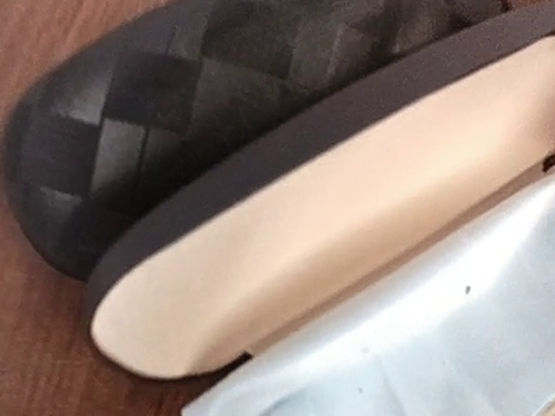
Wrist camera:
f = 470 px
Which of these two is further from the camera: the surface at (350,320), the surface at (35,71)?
That would be the surface at (35,71).
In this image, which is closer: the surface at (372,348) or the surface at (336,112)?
Closer: the surface at (336,112)
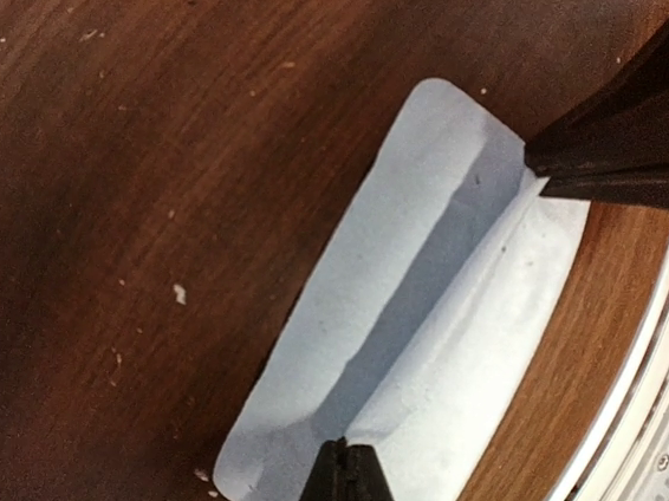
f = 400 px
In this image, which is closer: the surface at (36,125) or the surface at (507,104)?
Closer: the surface at (36,125)
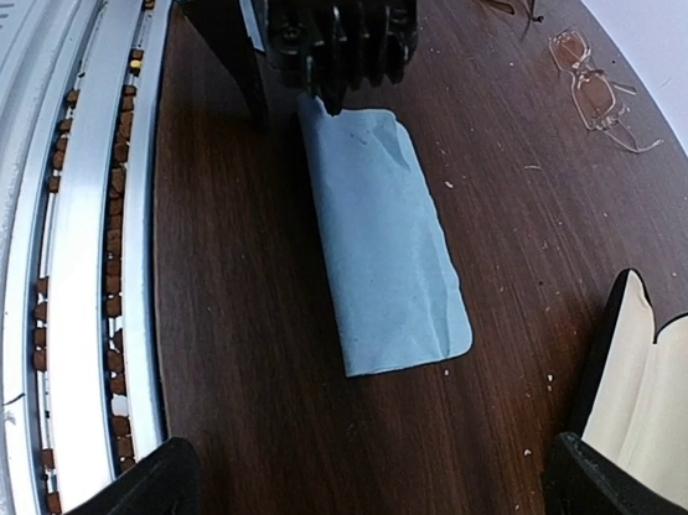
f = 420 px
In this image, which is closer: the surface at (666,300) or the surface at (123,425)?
Closer: the surface at (123,425)
